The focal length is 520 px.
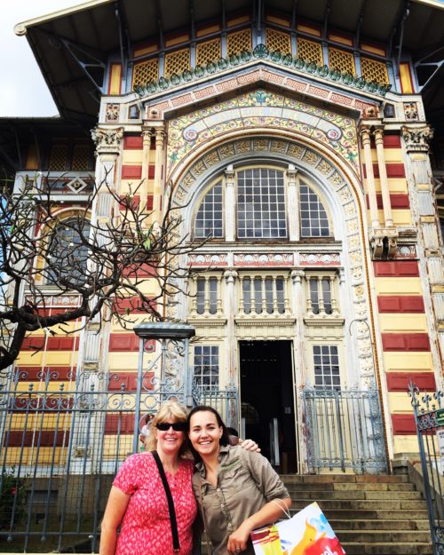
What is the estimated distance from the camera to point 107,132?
14.4 meters

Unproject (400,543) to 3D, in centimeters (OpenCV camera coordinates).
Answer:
(266, 395, 768)

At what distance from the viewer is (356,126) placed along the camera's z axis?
48.2ft

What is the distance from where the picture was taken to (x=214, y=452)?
3.27m

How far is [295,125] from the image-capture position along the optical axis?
14.8m

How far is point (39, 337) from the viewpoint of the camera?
15.0 metres

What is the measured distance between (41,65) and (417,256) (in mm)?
12161

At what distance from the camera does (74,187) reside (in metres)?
16.6

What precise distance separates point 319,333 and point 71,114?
10.6m

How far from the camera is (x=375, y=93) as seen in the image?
48.3ft

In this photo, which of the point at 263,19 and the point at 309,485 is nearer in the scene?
the point at 309,485

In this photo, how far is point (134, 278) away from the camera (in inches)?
529

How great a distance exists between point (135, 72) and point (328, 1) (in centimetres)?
608

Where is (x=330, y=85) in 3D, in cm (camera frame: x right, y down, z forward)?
(314, -554, 1492)

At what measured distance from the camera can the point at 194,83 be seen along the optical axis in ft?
48.8

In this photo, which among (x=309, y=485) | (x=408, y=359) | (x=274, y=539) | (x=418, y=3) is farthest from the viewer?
(x=418, y=3)

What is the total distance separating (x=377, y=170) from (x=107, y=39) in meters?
8.75

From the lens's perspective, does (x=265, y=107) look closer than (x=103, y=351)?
No

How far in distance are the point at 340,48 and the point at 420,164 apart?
469 centimetres

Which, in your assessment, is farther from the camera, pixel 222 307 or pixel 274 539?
pixel 222 307

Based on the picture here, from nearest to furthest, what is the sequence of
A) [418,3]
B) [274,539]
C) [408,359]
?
1. [274,539]
2. [408,359]
3. [418,3]

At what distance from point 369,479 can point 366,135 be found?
891 cm

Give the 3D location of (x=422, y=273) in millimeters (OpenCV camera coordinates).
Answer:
(5031, -89, 12969)
